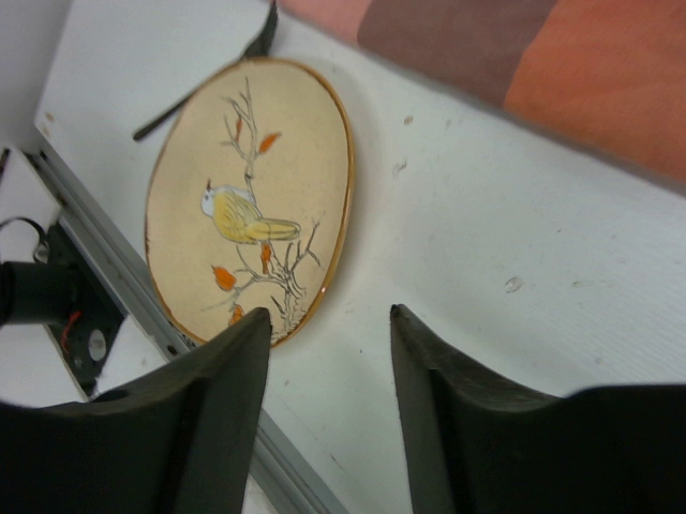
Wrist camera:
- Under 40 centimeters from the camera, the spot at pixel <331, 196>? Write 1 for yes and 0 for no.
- 1
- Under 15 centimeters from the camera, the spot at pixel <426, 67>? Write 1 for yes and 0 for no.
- 0
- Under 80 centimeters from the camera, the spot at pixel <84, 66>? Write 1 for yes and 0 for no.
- 1
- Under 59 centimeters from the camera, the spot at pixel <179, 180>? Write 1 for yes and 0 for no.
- 1
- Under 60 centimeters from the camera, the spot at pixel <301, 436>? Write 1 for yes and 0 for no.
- 1
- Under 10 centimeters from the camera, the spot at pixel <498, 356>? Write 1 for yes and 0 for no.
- 0
